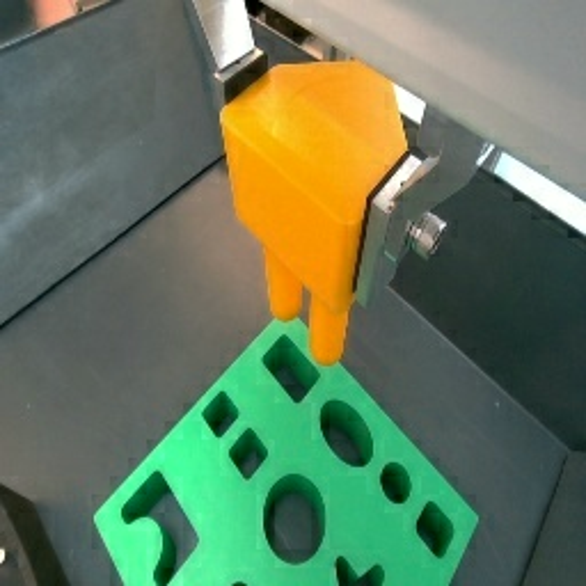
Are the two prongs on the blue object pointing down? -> The object with the two prongs pointing down is orange, not blue.
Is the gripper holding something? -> Yes, it is.
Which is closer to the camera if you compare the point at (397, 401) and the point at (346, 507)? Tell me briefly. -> The point at (346, 507), by the look of it.
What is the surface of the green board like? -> It is a plain green with holes of various shapes cut into it.
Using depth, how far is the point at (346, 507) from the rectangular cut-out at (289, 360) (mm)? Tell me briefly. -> 133 millimetres
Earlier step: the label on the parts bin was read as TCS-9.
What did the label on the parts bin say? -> TCS-9
